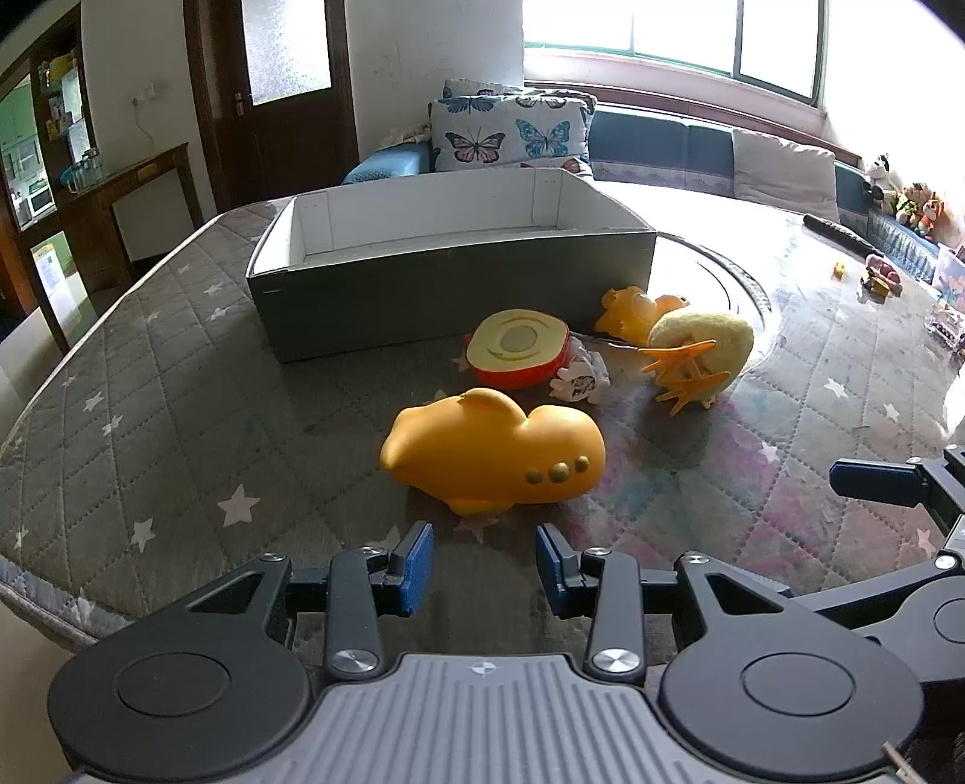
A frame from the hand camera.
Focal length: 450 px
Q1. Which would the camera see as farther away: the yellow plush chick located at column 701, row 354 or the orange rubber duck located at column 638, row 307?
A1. The orange rubber duck.

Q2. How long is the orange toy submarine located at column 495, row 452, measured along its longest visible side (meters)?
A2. 0.089m.

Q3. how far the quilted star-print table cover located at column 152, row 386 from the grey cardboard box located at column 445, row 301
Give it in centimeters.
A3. 24.6cm.

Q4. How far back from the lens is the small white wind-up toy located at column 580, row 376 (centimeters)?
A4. 24.0cm.

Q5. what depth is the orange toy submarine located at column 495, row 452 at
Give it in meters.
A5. 0.182m.

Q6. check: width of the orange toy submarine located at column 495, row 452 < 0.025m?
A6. No.

